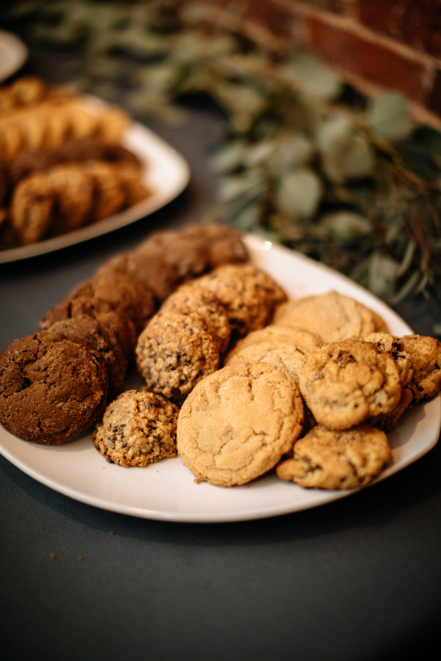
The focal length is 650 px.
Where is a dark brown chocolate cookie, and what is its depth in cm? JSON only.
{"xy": [98, 314], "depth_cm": 40.6}
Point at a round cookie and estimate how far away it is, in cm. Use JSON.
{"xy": [239, 422], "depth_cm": 34.4}
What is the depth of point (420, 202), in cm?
52.8
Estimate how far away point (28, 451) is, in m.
0.360
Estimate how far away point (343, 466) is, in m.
0.325
